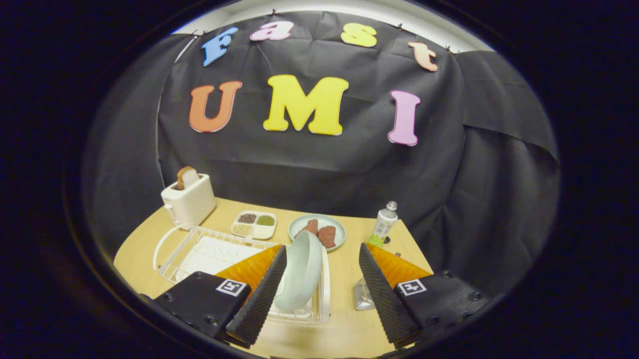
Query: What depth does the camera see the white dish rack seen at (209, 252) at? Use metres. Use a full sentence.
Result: In this image, the depth of the white dish rack seen at (209, 252) is roughly 0.340 m.
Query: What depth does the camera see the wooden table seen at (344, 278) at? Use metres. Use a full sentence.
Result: In this image, the depth of the wooden table seen at (344, 278) is roughly 0.367 m.
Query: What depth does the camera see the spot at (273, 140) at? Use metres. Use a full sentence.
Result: In this image, the depth of the spot at (273, 140) is roughly 0.631 m.
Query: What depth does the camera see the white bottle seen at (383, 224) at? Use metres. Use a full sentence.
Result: In this image, the depth of the white bottle seen at (383, 224) is roughly 0.416 m.
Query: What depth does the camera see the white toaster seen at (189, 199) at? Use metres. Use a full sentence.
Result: In this image, the depth of the white toaster seen at (189, 199) is roughly 0.391 m.
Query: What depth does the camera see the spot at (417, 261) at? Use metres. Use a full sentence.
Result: In this image, the depth of the spot at (417, 261) is roughly 0.434 m.
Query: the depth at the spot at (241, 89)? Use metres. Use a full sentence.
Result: From the look of it, the spot at (241, 89) is 0.514 m from the camera.
